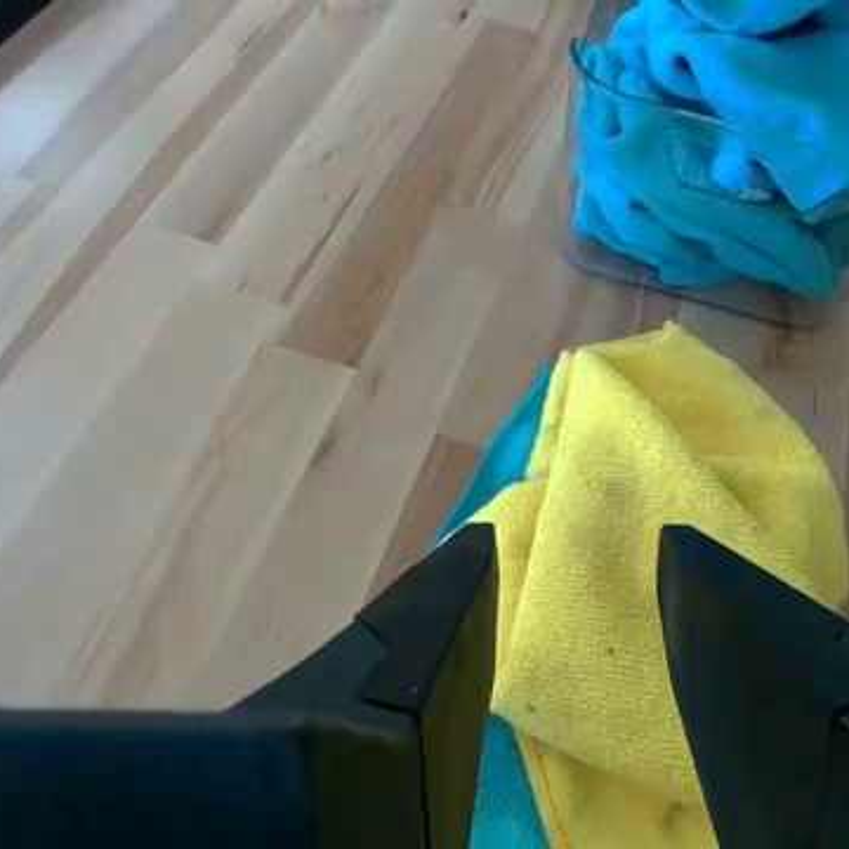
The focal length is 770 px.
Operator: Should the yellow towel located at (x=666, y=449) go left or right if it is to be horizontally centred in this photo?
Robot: left
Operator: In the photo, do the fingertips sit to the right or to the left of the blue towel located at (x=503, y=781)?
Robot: right
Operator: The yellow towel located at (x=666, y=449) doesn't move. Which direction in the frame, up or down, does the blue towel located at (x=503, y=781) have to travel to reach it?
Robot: up
